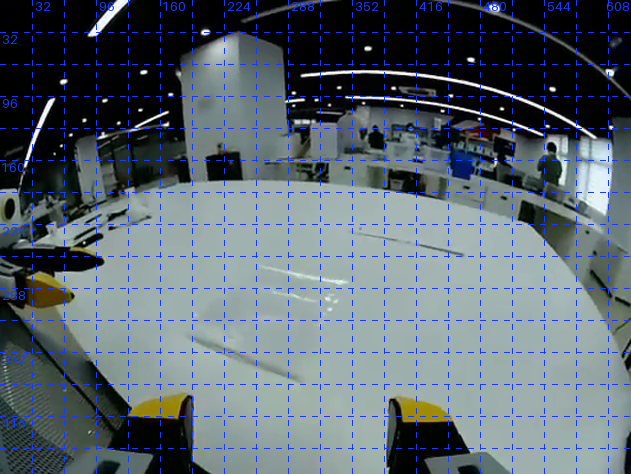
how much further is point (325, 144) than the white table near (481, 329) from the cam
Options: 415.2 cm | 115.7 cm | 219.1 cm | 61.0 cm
219.1 cm

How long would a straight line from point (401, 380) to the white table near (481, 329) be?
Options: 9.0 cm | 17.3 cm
17.3 cm

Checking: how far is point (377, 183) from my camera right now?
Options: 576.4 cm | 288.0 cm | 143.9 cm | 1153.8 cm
288.0 cm

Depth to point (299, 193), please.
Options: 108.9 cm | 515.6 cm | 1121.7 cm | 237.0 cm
108.9 cm

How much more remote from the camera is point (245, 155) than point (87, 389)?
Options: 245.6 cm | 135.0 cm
245.6 cm

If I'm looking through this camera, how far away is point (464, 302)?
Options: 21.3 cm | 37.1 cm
37.1 cm

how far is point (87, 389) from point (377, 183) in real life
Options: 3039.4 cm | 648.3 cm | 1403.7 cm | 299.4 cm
299.4 cm

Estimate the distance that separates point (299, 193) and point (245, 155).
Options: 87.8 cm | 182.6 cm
182.6 cm

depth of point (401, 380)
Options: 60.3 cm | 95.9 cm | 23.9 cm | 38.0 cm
23.9 cm

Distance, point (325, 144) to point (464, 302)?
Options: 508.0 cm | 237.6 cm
237.6 cm

